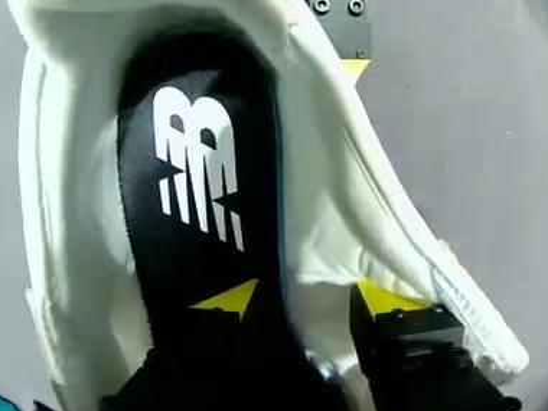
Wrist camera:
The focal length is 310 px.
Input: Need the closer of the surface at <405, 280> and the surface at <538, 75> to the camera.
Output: Going with the surface at <405, 280>.
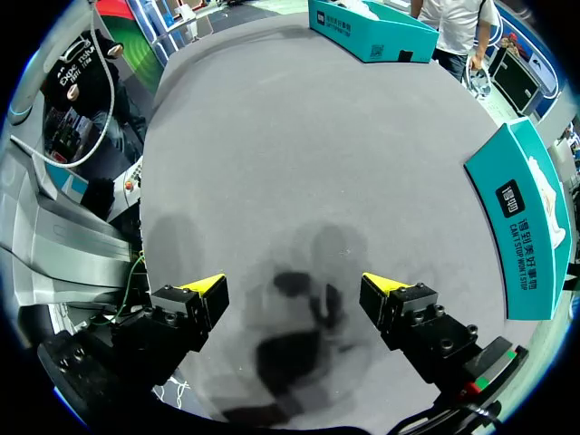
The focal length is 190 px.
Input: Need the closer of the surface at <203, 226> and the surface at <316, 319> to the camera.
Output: Going with the surface at <316, 319>.
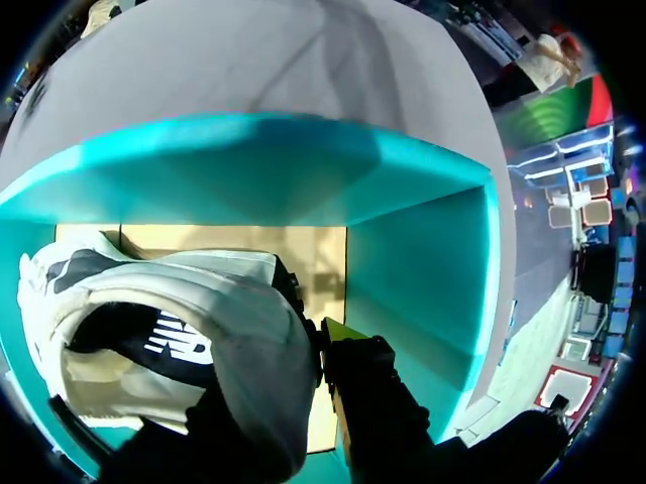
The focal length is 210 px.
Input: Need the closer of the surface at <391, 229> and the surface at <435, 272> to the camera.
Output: Going with the surface at <435, 272>.
